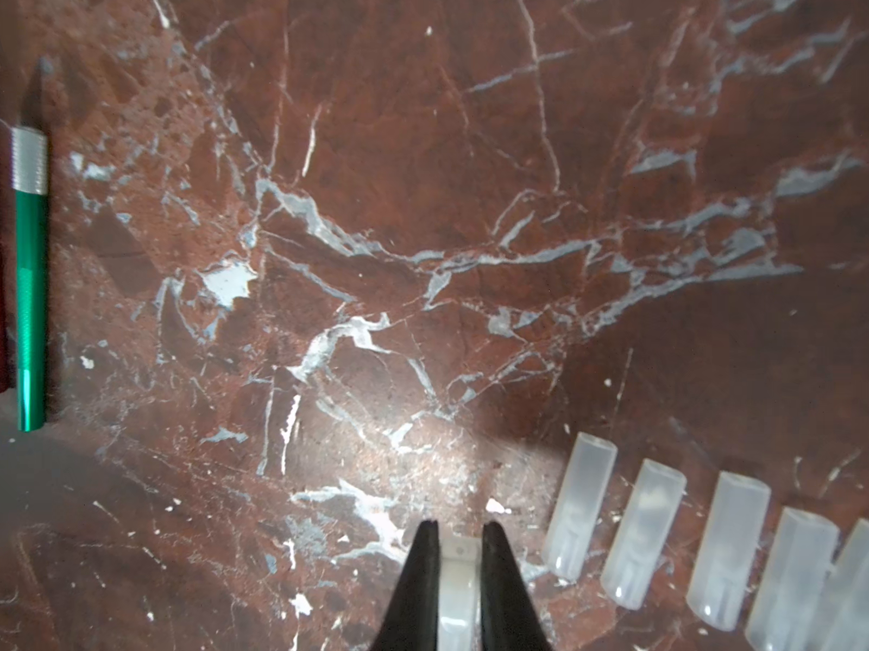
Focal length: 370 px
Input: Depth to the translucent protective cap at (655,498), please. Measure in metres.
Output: About 0.109 metres.
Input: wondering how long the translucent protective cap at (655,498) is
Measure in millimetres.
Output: I'd guess 41 millimetres.
